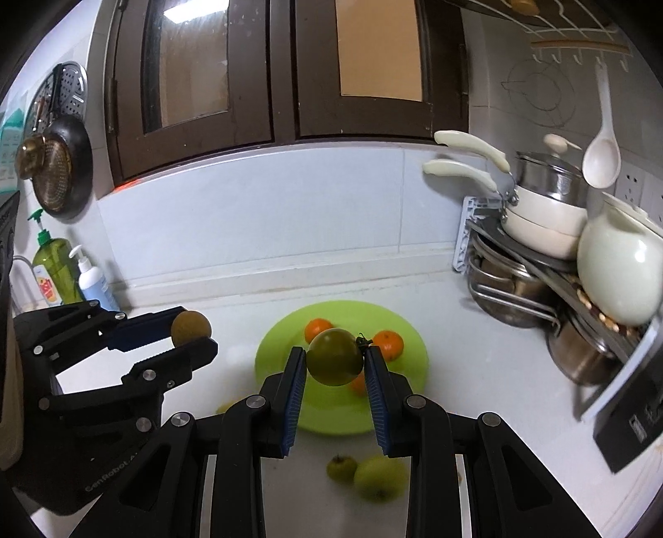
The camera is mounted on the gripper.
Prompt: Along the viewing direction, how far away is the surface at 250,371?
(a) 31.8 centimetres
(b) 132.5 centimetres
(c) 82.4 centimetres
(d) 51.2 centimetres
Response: a

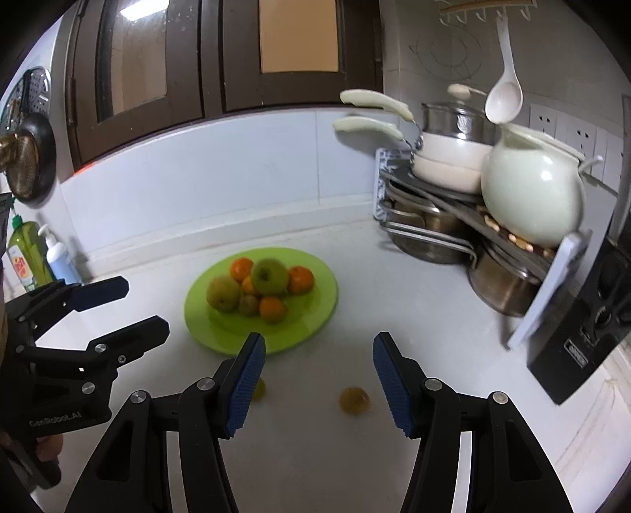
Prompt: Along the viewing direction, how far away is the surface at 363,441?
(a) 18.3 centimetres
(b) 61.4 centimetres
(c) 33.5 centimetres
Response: a

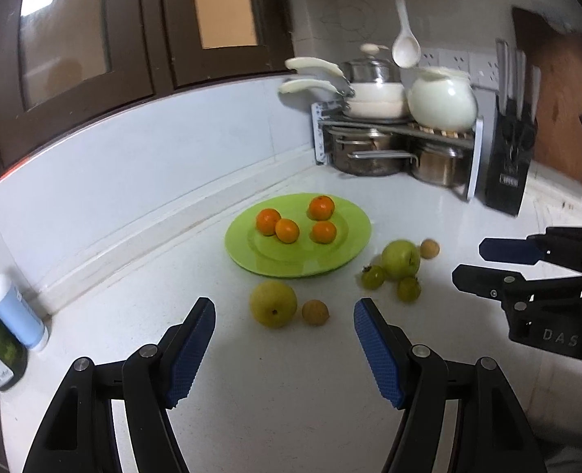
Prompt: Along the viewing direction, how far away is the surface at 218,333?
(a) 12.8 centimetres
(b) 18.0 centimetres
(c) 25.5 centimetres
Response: c

